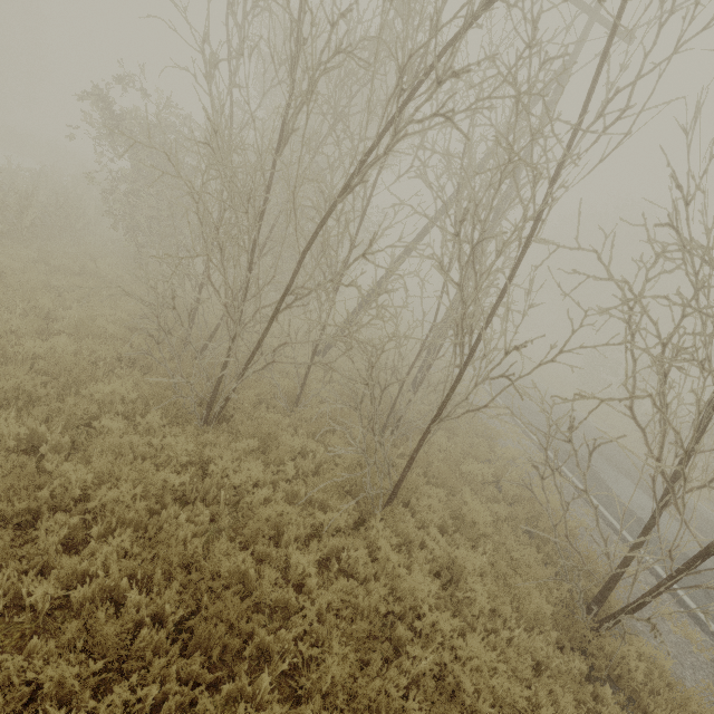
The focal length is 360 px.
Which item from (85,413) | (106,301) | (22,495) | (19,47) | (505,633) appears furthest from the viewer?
(19,47)

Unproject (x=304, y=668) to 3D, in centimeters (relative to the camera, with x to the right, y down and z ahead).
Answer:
(-59, 350, 400)

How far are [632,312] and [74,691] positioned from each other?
668cm

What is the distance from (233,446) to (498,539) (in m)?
5.28

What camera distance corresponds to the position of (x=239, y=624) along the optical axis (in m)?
3.67

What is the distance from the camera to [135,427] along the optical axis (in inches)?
239

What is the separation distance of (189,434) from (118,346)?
365 cm

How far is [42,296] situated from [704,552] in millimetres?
12229

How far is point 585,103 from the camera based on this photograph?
4.22 metres

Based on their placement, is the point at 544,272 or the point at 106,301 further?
the point at 544,272

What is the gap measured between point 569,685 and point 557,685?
0.54 ft

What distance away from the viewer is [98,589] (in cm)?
374

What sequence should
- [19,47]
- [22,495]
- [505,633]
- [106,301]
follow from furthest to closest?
[19,47] > [106,301] > [505,633] > [22,495]

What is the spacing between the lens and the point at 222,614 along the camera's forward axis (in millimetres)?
3697

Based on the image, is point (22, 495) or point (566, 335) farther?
point (566, 335)

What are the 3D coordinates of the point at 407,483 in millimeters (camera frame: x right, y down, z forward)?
(1016, 2535, 7148)

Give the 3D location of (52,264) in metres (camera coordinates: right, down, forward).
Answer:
(-8.95, -2.71, 10.52)

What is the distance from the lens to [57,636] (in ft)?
11.0

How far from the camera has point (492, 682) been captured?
4152 mm

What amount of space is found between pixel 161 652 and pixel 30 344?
5.80 m

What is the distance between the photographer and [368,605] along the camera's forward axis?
4734mm

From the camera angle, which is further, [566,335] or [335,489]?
[566,335]
